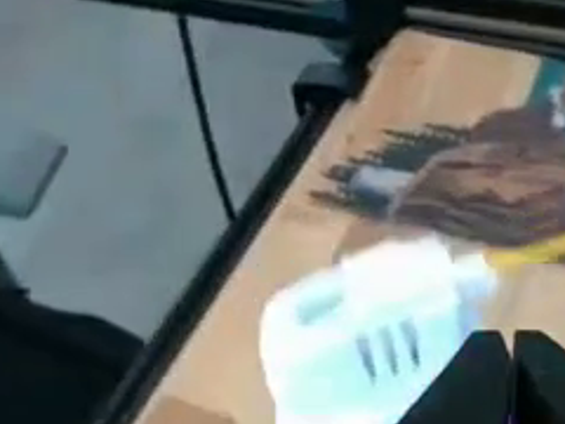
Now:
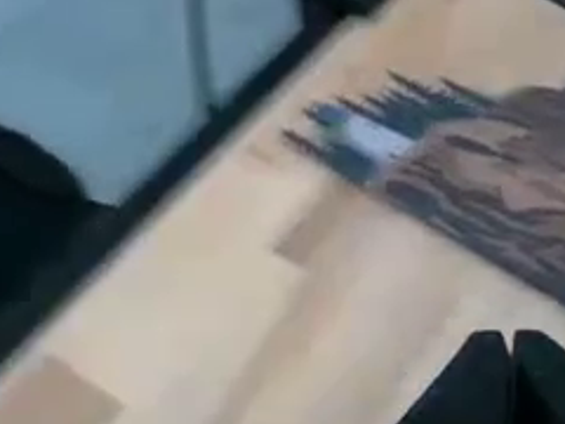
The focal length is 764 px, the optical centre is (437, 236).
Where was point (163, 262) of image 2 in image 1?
[240, 309]
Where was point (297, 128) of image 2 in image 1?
[320, 187]
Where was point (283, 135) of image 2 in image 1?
[310, 194]
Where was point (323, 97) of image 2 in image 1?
[333, 160]
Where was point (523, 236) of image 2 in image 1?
[521, 218]
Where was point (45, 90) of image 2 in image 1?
[80, 284]
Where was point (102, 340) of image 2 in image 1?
[207, 375]
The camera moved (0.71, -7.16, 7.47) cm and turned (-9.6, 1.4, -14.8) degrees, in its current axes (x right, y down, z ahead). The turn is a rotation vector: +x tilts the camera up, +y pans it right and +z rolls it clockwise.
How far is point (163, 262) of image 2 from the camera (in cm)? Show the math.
In image 1: (240, 309)
Lens distortion: small
With the camera's turn undone = (240, 309) rotated by (9.6, -1.4, 14.8) degrees = (224, 126)
Shift in y = 126 - 262 = -136 px
Pixels from centre = 126 - 236 = -110 px
Depth = (focal length · move down - pixels from centre · move ahead) / shift = (764 · (-7.16) - (-110) · 7.47) / (-136) = (-5470.24 - (-821.7)) / (-136) = -4648.54 / (-136) = 34.2 cm
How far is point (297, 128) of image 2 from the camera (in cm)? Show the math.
In image 1: (320, 187)
Lens distortion: small
With the camera's turn undone = (320, 187) rotated by (9.6, -1.4, 14.8) degrees = (331, 25)
Shift in y = 25 - 128 = -103 px
Pixels from centre = 25 - 236 = -211 px
Depth = (focal length · move down - pixels from centre · move ahead) / shift = (764 · (-7.16) - (-211) · 7.47) / (-103) = (-5470.24 - (-1576.17)) / (-103) = -3894.07 / (-103) = 37.8 cm
